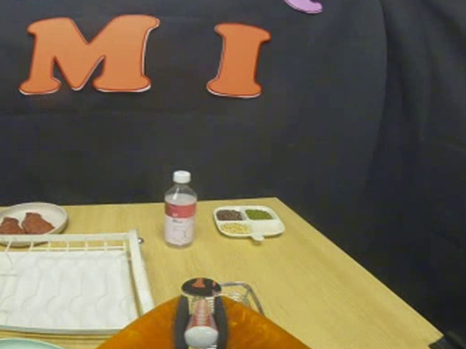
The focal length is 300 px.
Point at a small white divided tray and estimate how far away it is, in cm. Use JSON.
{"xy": [267, 226], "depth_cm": 68.4}
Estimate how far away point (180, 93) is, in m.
0.76
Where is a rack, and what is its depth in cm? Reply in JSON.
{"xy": [22, 283], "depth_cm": 43.7}
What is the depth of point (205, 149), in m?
0.86
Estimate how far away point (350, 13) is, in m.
0.68
